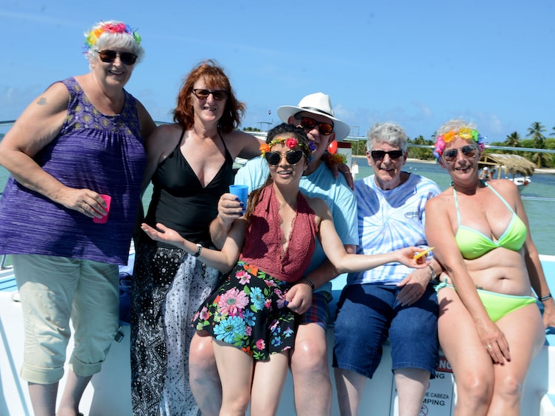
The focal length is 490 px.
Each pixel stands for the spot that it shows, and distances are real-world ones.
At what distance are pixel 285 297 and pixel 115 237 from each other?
2.97ft

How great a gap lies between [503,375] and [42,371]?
2168mm

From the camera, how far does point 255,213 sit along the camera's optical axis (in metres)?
2.57

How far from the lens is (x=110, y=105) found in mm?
2466

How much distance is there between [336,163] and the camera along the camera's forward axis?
9.52ft

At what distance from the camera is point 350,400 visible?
95.7 inches

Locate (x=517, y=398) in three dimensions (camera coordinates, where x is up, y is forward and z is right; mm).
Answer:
(-842, 2155, 1056)

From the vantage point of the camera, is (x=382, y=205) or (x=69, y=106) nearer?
(x=69, y=106)

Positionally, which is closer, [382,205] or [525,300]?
[525,300]

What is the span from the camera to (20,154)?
225 cm

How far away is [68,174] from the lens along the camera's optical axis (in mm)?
2337

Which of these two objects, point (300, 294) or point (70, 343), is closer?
point (300, 294)

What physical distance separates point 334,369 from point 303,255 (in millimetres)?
606

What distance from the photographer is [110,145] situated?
7.85 ft

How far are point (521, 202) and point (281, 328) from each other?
4.89 feet

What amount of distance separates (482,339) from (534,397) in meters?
0.55

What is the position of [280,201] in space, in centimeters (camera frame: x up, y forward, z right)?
(4, 259, 2)

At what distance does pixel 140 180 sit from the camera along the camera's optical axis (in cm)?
254

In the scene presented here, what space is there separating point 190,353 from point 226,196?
2.61ft

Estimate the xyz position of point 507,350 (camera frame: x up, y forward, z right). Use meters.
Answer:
(-0.65, 2.23, 1.05)

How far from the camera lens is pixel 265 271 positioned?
8.09 feet
